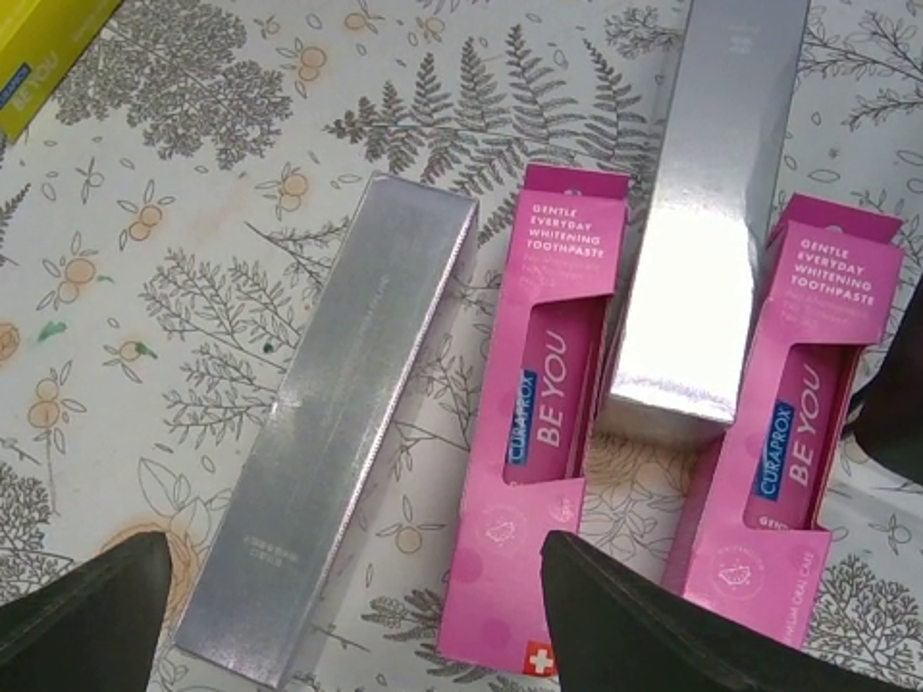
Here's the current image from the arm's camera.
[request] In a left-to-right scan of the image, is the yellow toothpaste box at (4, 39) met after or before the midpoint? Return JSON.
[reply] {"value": "before"}
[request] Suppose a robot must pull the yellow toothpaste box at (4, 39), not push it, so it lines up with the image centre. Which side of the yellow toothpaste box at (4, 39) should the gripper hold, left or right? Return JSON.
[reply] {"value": "right"}
